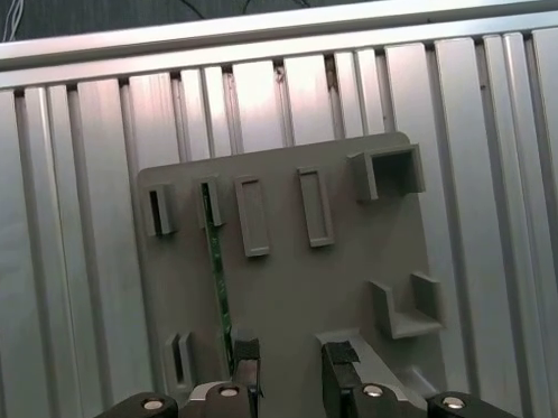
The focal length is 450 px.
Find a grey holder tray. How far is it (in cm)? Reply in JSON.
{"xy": [355, 285], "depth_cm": 32.9}
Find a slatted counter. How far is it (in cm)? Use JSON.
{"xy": [19, 250], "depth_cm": 33.1}
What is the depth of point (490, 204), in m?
0.341
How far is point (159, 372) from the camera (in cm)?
33.0
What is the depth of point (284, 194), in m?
0.328
